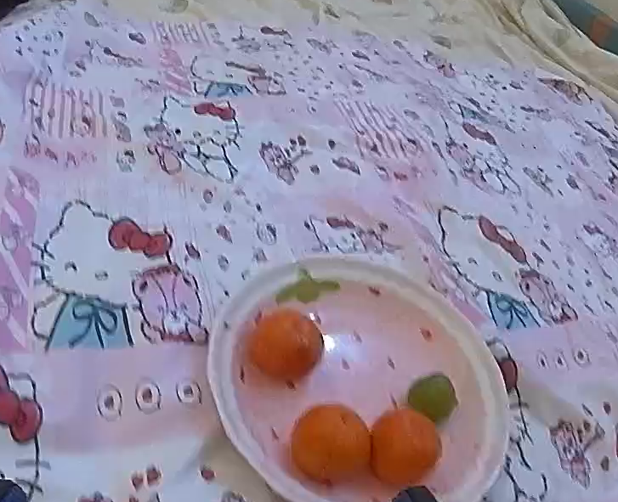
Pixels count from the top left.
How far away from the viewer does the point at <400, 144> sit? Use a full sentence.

The distance between the lens and the point at <400, 144> is 54.8 cm.

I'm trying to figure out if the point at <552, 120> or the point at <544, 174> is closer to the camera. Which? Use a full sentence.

Looking at the point at <552, 120> and the point at <544, 174>, what sits nearer the lens is the point at <544, 174>.

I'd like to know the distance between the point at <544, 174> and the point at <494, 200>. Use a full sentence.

The estimated distance from the point at <494, 200> to the point at <544, 174> is 14.7 cm.

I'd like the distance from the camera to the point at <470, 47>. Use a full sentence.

Looking through the camera, the point at <470, 47> is about 101.7 cm away.

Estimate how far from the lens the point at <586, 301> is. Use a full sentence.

Along the camera's viewing axis, the point at <586, 301> is 44.5 cm out.

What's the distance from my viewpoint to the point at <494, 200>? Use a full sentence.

Seen from the camera, the point at <494, 200> lies at a depth of 52.5 cm.

